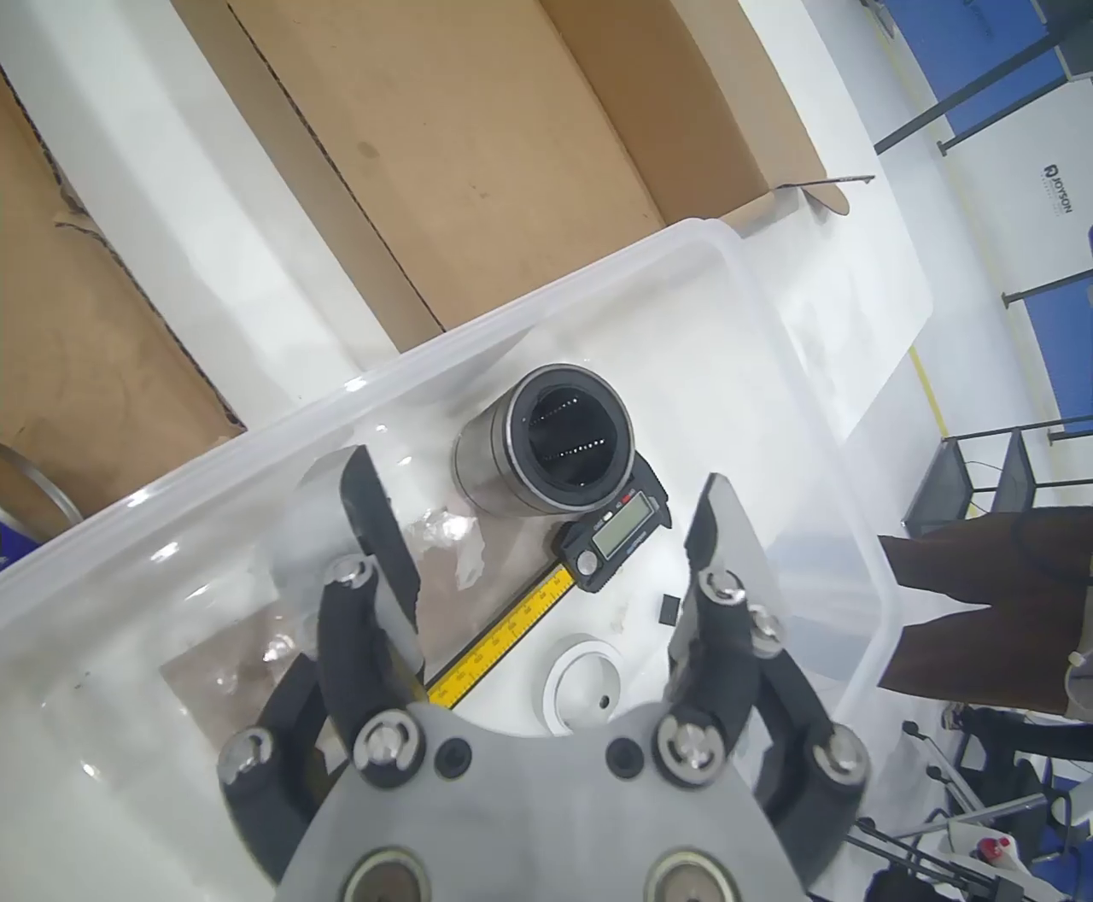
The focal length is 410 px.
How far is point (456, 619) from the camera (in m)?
0.184
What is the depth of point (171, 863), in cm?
12.8
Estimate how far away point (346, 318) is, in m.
0.174
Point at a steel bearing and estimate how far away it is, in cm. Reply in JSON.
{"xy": [485, 466], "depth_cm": 14.9}
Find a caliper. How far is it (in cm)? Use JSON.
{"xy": [621, 530], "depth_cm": 21.3}
